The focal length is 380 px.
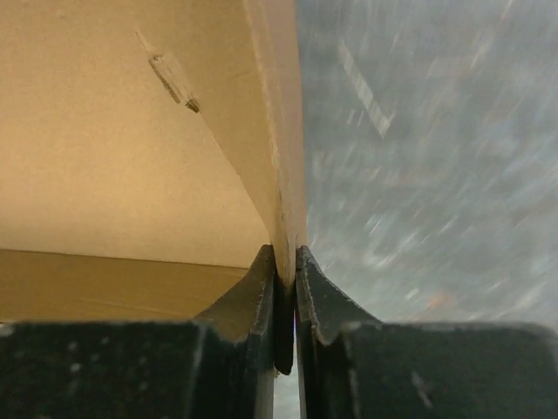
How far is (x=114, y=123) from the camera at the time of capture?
180 mm

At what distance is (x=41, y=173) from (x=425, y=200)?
254 mm

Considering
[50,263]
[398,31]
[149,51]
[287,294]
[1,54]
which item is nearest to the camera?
[287,294]

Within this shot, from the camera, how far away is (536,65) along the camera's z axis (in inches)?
11.37

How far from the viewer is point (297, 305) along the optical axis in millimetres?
88

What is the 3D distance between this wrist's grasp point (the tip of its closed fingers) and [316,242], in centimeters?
13.6

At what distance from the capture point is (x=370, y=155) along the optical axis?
0.282 metres

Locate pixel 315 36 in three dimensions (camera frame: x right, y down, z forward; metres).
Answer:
(0.026, -0.126, 0.273)

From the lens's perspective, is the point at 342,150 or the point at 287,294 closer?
the point at 287,294

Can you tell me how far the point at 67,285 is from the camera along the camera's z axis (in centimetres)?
19.0

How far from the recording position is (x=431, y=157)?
28.6 cm

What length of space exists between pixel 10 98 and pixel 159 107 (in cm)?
8.4

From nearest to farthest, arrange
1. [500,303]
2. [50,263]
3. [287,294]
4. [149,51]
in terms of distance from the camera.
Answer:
[287,294] → [149,51] → [50,263] → [500,303]

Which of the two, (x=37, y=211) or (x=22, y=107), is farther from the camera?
(x=37, y=211)

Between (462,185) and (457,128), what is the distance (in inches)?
1.74

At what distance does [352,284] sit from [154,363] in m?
0.268

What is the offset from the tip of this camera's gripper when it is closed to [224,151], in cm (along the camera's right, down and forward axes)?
(-2.7, -4.3, 2.0)

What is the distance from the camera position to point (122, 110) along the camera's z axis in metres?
0.176

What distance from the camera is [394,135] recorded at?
0.283 meters

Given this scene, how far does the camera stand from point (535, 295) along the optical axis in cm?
30.2

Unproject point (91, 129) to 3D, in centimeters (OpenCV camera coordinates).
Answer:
(-9.0, -3.9, 18.4)

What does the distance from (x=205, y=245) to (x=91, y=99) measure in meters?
0.087

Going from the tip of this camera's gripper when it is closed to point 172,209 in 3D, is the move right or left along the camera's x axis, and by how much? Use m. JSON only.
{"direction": "left", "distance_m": 0.055}

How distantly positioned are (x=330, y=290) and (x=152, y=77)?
0.411ft

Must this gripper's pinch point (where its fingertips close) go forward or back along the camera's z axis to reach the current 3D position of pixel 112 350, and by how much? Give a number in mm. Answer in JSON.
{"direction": "back", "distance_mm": 117}

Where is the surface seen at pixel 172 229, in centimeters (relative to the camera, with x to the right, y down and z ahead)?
(-5.4, 1.0, 19.1)

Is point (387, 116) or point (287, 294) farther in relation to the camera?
point (387, 116)
